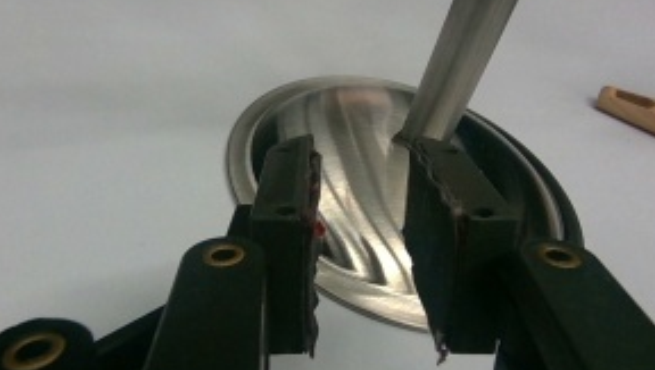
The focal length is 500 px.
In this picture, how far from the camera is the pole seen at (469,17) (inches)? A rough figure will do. 6 in.
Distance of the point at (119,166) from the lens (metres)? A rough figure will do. 0.17 m.
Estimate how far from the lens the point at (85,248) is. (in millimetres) 147 mm.
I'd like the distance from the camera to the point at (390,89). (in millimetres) 247 mm.
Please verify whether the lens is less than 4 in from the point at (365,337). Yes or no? No.
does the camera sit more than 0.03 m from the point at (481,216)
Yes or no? Yes.
